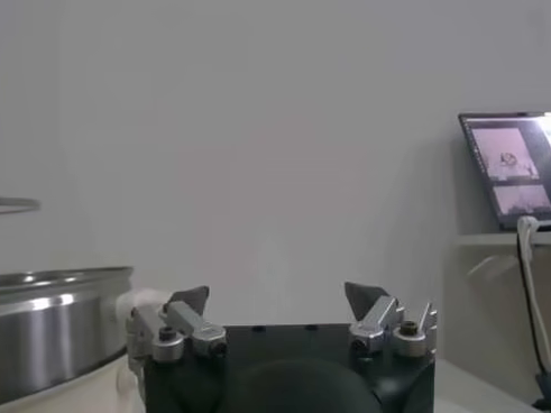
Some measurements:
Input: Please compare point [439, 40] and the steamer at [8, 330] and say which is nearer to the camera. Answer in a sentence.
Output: I'd say the steamer at [8, 330].
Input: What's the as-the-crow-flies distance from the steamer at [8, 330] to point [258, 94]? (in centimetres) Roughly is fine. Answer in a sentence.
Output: I get 58 centimetres.
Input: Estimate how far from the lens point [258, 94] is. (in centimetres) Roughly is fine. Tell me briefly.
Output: About 71 centimetres.
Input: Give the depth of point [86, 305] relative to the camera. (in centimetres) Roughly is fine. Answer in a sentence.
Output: Point [86, 305] sits about 28 centimetres away.
